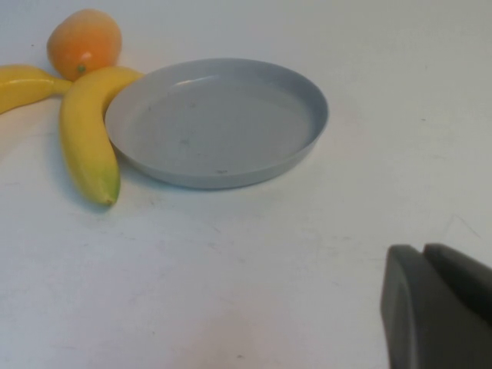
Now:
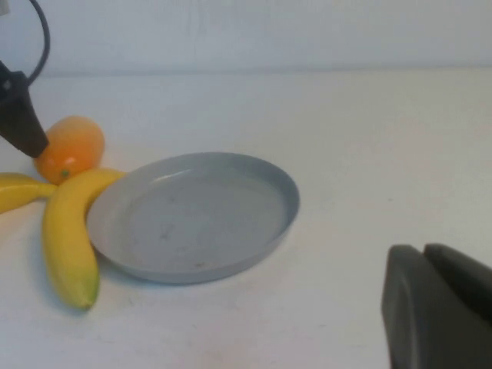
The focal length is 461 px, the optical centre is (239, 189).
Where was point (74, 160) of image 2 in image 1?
[90, 55]
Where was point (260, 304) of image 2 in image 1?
[283, 213]
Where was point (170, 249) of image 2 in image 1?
[191, 155]
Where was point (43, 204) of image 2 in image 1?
[59, 101]
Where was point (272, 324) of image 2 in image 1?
[294, 233]
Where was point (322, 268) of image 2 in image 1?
[346, 184]
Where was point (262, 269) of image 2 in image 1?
[285, 181]
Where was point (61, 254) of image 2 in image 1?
[81, 150]
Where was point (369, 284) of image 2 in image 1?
[394, 202]
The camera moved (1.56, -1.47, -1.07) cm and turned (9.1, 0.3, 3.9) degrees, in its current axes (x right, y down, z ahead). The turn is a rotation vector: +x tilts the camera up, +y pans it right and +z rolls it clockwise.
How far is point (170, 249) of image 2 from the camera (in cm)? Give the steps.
Same point in image 1: (191, 155)
Lens distortion: small
Corrected for the turn = (191, 155) rotated by (-9.1, -0.3, -3.9) degrees = (189, 232)
Parallax in x = 189 − 170 = 19 px
Pixels from centre = 189 − 239 = -50 px
Depth = (focal length × move right − pixels from centre × move ahead) ÷ parallax = (461 × 1.56 − (-50) × (-1.07)) ÷ 19 = (719.16 − 53.5) ÷ 19 = 665.66 ÷ 19 = 35.0 cm
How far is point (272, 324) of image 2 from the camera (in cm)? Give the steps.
Same point in image 1: (294, 233)
Lens distortion: small
Corrected for the turn = (294, 233) rotated by (-9.1, -0.3, -3.9) degrees = (299, 305)
Parallax in x = 299 − 272 = 27 px
Pixels from centre = 299 − 239 = 60 px
Depth = (focal length × move right − pixels from centre × move ahead) ÷ parallax = (461 × 1.56 − 60 × (-1.07)) ÷ 27 = (719.16 − (-64.2)) ÷ 27 = 783.36 ÷ 27 = 29.0 cm
